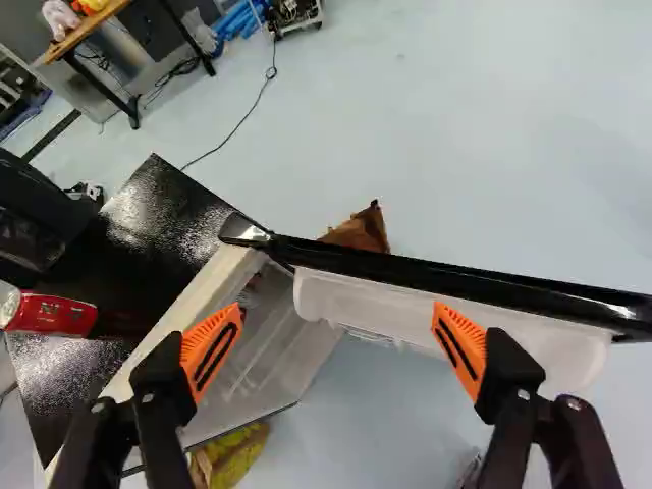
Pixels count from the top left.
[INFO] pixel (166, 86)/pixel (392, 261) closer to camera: pixel (392, 261)
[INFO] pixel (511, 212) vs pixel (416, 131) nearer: pixel (511, 212)
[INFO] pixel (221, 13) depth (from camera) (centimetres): 230.8
